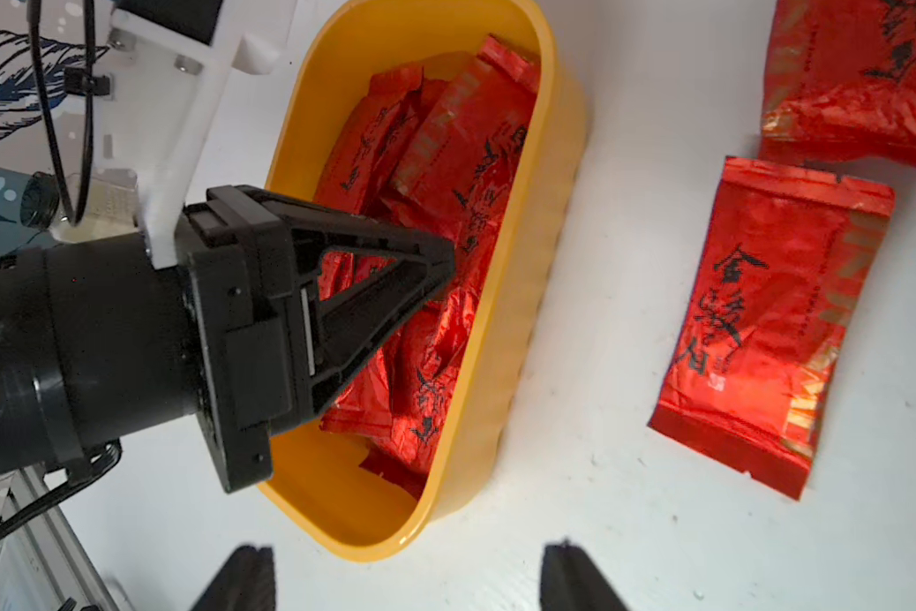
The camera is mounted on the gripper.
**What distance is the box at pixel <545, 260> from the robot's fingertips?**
7.8in

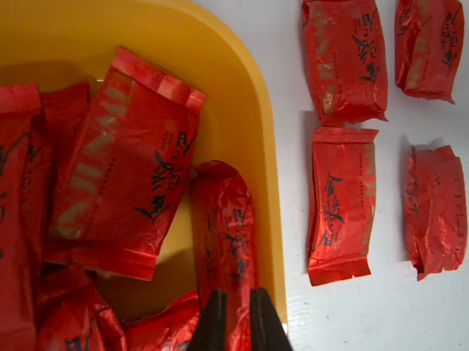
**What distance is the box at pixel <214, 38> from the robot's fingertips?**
3.9in

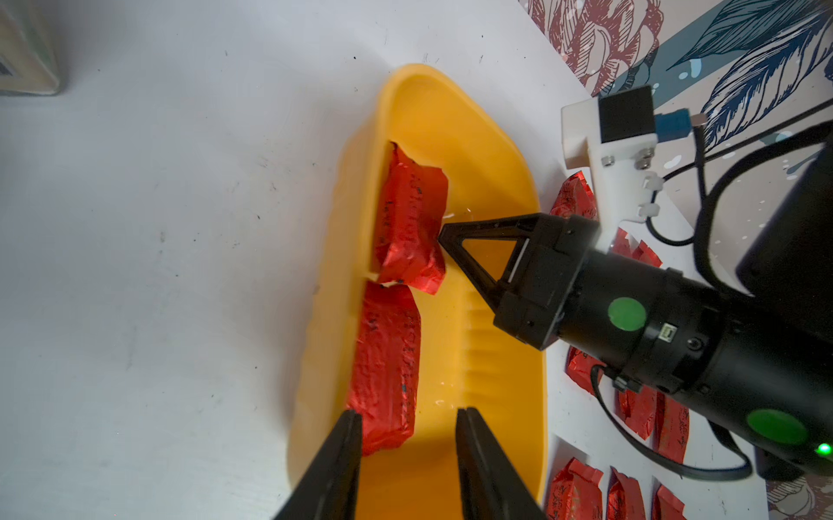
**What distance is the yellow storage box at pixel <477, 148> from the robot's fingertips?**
7.5in

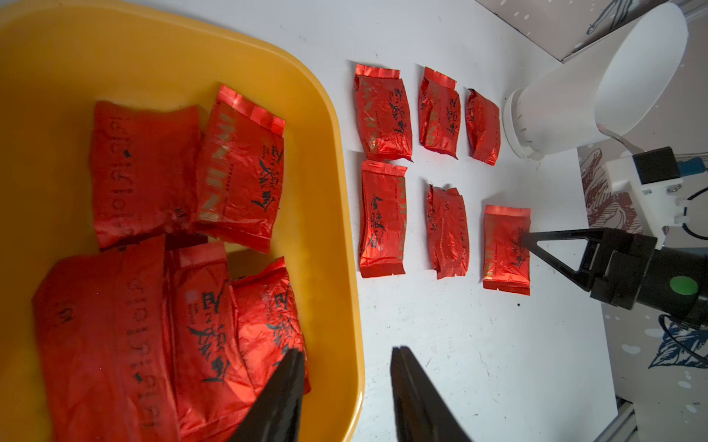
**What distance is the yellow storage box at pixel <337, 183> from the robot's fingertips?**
4.0in

